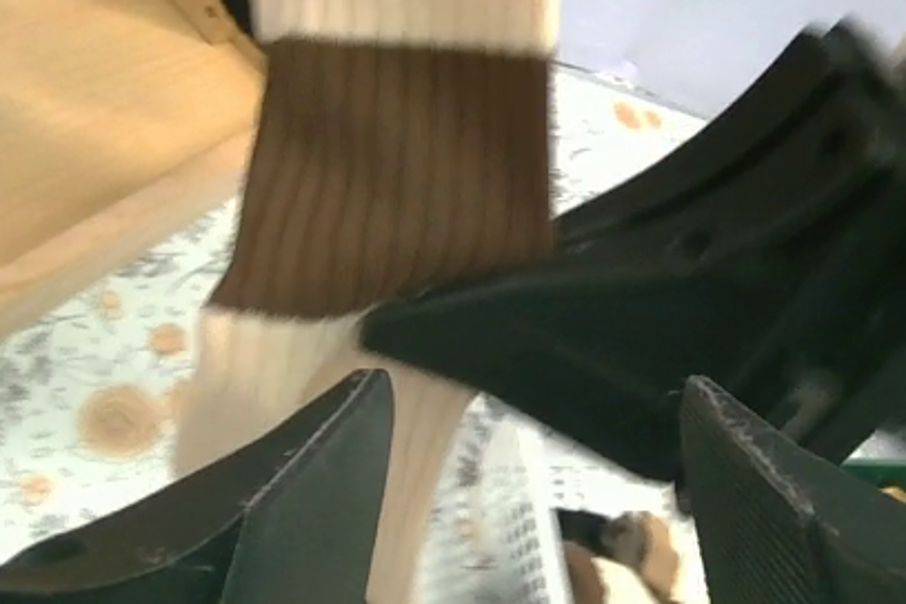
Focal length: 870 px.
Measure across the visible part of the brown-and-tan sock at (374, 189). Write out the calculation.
True size ≈ 6.5 cm
Endpoints: (247, 179), (548, 203)
Size in the image = √((548 − 247)² + (203 − 179)²) = 302 px
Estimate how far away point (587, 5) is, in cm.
82.5
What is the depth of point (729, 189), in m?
0.179
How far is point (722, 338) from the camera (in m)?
0.183
